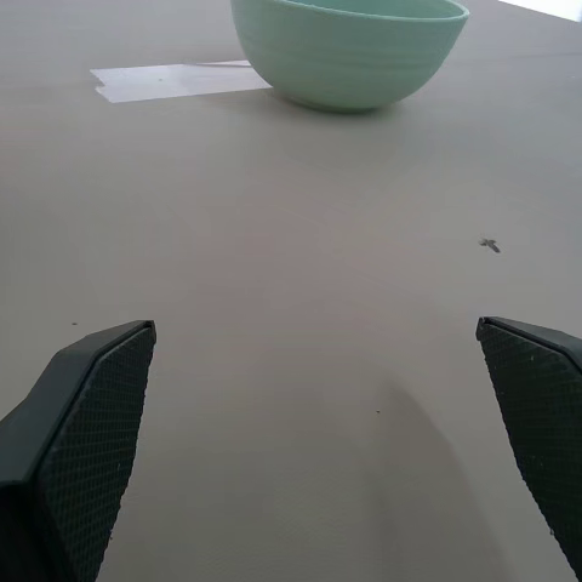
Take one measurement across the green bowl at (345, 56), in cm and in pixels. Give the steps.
Actual span ≈ 11.6 cm
Edge pixels: (246, 56), (446, 56)
Span in the image = 446 − 246 = 200 px
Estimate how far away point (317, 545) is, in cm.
9.8
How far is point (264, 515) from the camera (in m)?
0.10
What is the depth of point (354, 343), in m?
0.14
